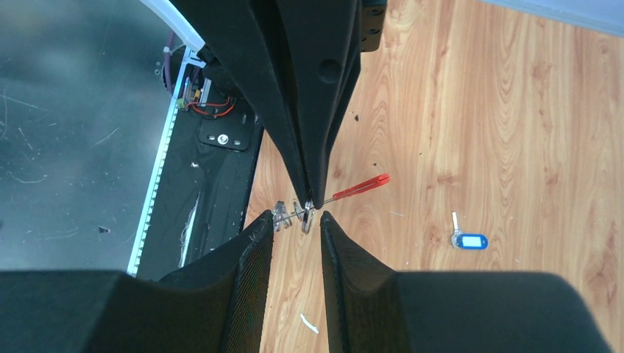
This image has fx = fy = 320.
Q: How far in front of the end effector tip, along its axis, is the blue-and-white key, in m? Number only.
A: 0.143
Q: Can you confirm the blue-and-white key lies to the right of the end effector?
A: Yes.
